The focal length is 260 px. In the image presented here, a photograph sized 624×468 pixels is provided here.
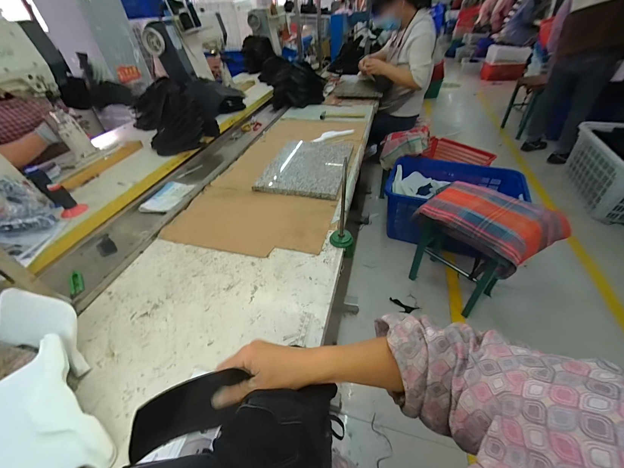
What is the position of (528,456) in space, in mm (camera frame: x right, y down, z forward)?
(155, 159, 189)

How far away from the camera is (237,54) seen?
208.7cm

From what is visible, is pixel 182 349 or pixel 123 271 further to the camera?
pixel 123 271

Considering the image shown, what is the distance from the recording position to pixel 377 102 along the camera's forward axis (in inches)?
61.81

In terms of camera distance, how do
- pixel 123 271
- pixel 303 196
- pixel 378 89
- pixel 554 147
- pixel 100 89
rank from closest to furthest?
pixel 123 271
pixel 303 196
pixel 100 89
pixel 378 89
pixel 554 147

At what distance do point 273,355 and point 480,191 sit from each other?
120.2 cm

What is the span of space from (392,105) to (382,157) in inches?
12.28

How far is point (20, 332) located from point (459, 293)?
1.545m

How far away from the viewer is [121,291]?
0.619 meters

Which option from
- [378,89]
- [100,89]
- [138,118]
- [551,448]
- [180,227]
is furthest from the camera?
[378,89]

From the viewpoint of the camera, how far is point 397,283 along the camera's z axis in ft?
4.692

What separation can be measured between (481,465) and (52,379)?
0.568 meters

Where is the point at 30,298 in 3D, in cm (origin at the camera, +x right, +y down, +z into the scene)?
(-52.1, 11.9, 48.9)

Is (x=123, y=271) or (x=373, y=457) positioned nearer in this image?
(x=123, y=271)

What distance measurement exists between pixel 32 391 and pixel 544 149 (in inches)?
117.65

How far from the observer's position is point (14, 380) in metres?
0.395

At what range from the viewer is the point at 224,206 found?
2.728 feet

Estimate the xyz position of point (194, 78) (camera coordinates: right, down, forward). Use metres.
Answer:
(-0.633, -0.839, 1.423)

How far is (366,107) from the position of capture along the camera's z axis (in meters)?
1.427

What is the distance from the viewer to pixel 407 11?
4.540 ft

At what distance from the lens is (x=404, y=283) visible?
142.4 centimetres

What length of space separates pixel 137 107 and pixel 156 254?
0.969 m
